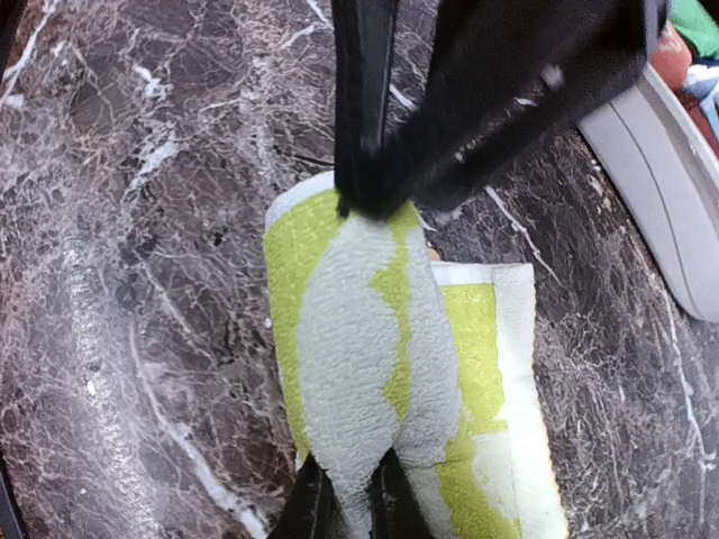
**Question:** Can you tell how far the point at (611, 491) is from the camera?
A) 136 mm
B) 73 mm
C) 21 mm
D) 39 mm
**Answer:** A) 136 mm

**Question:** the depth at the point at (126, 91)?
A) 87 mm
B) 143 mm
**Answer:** B) 143 mm

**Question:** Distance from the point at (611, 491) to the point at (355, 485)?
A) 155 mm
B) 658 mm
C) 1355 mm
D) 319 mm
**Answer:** A) 155 mm

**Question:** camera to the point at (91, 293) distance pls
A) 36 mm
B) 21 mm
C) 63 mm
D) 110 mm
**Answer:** D) 110 mm

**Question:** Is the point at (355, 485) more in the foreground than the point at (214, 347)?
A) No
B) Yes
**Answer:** B) Yes

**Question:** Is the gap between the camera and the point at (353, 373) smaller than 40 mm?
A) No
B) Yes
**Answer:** A) No

